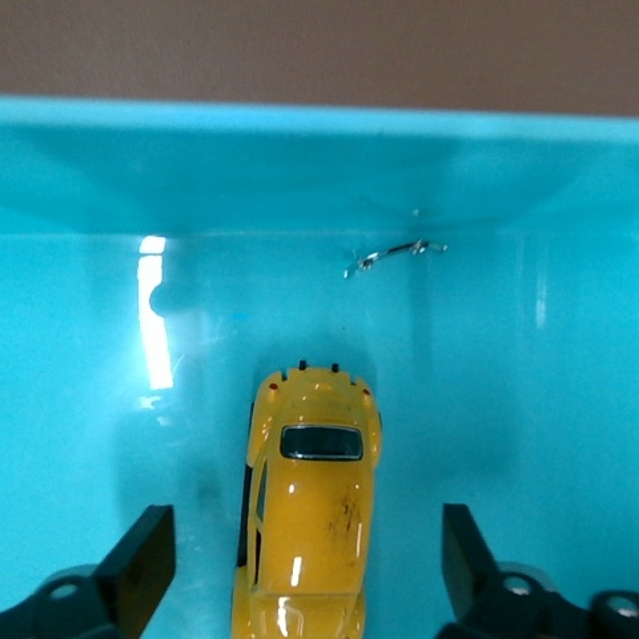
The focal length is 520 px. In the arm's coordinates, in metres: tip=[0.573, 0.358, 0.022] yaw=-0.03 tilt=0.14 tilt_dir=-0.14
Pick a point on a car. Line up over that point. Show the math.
Car: pixel (308, 494)
Where the gripper would land: (308, 520)
Error right in the picture ≈ 0.000 m
Error up in the picture ≈ 0.013 m
Picture right, in the arm's axes = (cos(yaw), sin(yaw)) = (cos(-0.03), sin(-0.03)) = (1.000, -0.030)
Picture up, in the arm's axes = (-sin(yaw), cos(yaw)) = (0.030, 1.000)
Move = error right × picture right + error up × picture up = 0.000 × (1.000, -0.030) + 0.013 × (0.030, 1.000) = (0.000, 0.013) m
Goal = tip + move = (0.573, 0.358) + (0.000, 0.013) = (0.573, 0.371) m
Length of the move = √(0.000² + 0.013²) = 0.013 m
Already lined up (within 0.02 m)? 0.013 < 0.02, so yes
